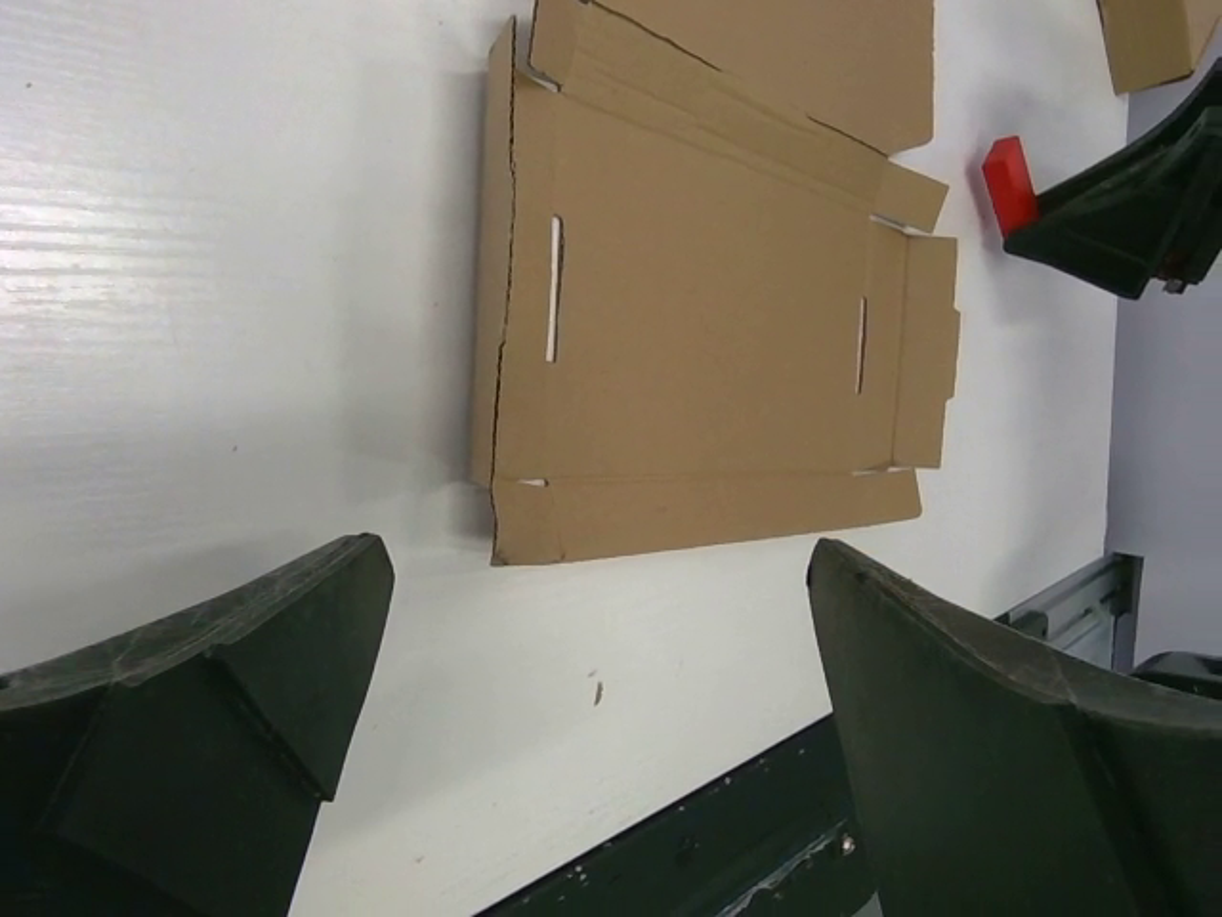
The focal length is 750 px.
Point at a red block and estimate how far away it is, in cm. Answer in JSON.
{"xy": [1007, 176], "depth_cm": 43.4}
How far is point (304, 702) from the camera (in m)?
0.111
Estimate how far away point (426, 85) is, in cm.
22.0
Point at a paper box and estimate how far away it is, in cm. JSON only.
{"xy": [718, 339], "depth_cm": 31.2}
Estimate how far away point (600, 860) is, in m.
0.294
